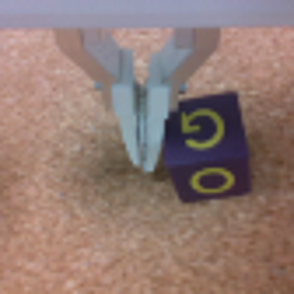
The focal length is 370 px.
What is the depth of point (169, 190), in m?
0.185
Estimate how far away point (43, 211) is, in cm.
20.0
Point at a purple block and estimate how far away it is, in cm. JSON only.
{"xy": [208, 152], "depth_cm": 14.6}
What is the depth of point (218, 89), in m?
0.213
